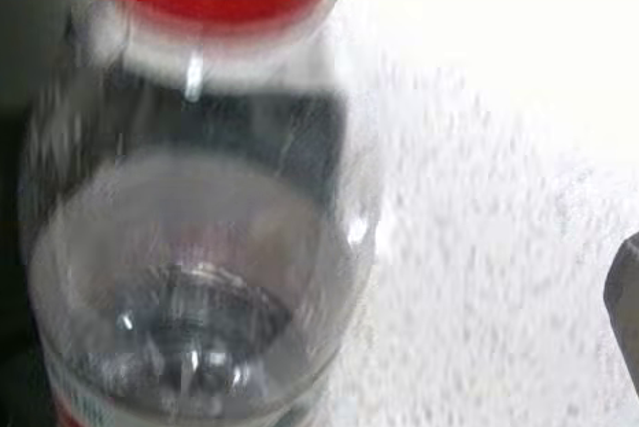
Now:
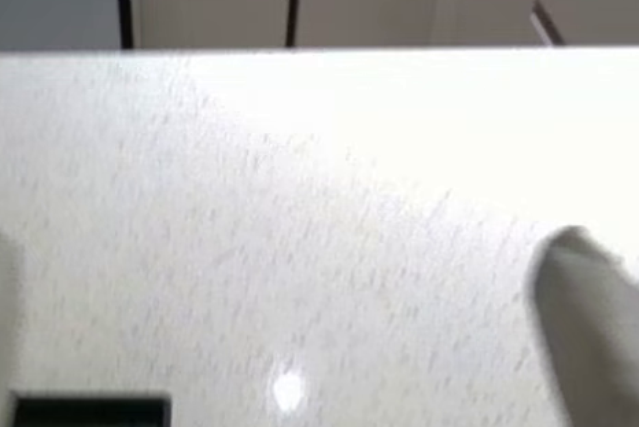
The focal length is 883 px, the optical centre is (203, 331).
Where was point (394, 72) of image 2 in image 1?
out of view
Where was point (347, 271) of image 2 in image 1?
[570, 7]
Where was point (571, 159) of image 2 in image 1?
out of view
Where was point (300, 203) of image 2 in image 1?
out of view
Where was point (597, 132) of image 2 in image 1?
out of view
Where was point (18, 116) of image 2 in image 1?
out of view
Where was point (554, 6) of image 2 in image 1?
out of view
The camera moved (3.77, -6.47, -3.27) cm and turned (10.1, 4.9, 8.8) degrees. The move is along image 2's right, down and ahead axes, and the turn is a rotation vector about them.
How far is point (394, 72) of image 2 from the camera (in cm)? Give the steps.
Match in image 1: out of view, so can't triangulate
Estimated depth ~ 59.5 cm
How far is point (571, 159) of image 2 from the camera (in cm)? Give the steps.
Match in image 1: out of view, so can't triangulate
Estimated depth ~ 53.0 cm
